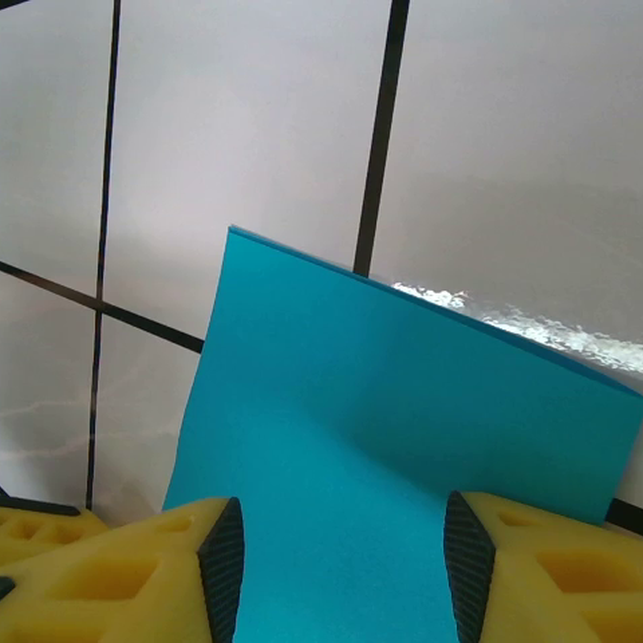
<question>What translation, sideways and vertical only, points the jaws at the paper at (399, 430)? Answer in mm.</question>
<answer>right by 10 millimeters, up by 11 millimeters</answer>
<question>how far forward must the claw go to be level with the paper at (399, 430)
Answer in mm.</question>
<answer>12 millimeters</answer>
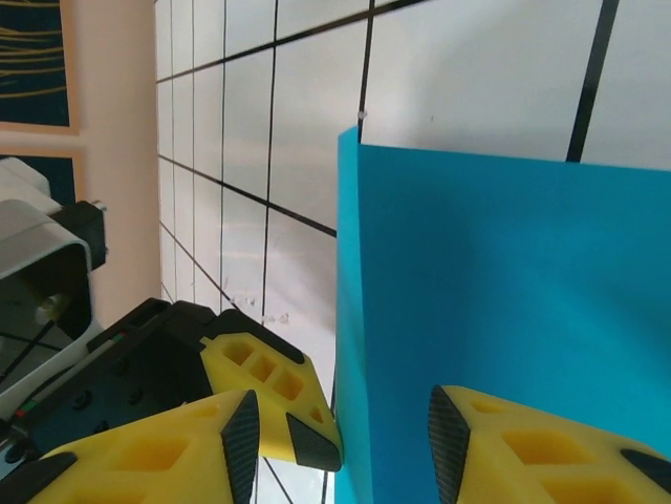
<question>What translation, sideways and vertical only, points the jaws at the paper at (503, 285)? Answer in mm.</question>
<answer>right by 45 millimeters, up by 13 millimeters</answer>
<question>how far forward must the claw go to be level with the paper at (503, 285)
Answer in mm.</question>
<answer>33 millimeters</answer>
